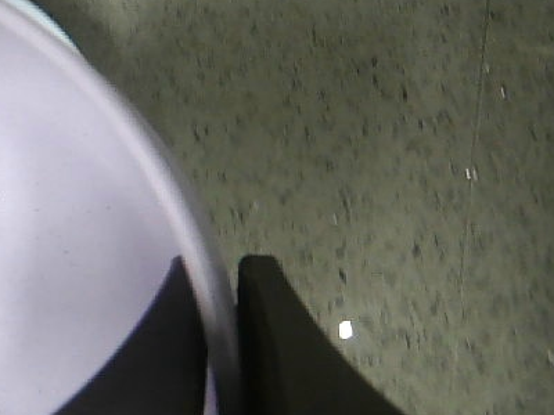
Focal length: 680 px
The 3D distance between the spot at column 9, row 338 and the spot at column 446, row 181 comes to 21.1 cm.
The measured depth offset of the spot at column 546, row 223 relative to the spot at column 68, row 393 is 15.9 cm.
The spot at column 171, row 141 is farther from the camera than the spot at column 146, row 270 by 17.5 cm.
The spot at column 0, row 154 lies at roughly 14.2 cm from the camera.
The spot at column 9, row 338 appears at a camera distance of 14.7 cm.
